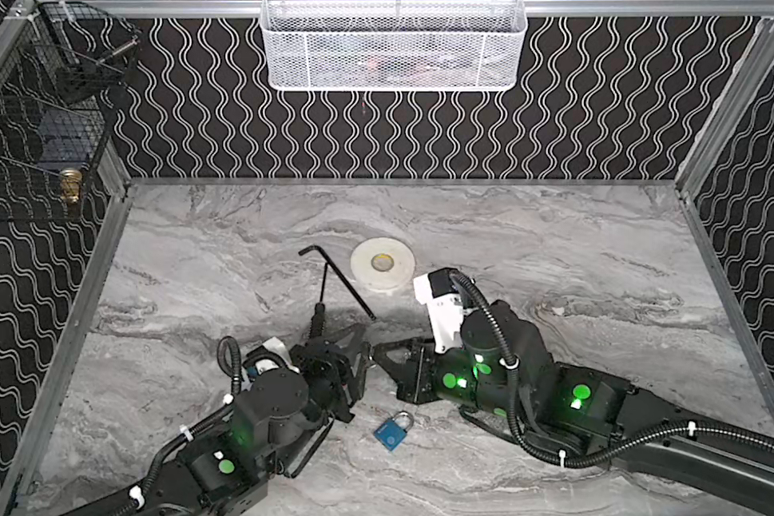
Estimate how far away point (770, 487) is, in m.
0.454
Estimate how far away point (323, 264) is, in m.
1.095
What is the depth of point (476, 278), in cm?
107.5
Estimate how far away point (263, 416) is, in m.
0.561
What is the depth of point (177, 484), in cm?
57.1
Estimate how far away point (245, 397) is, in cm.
57.5
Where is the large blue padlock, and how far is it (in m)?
(390, 434), 0.890 m
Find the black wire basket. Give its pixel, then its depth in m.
(33, 132), 0.947 m
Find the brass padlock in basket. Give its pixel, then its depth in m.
(70, 177), 0.825 m
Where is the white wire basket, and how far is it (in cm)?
(403, 30), 60.4 cm
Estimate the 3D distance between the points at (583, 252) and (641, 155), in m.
0.261
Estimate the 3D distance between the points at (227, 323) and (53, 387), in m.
0.301
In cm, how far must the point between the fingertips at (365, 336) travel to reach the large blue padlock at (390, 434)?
20.6
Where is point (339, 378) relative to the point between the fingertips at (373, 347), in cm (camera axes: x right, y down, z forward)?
-3.9, 2.8, -4.1
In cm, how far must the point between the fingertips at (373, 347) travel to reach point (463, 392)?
14.5
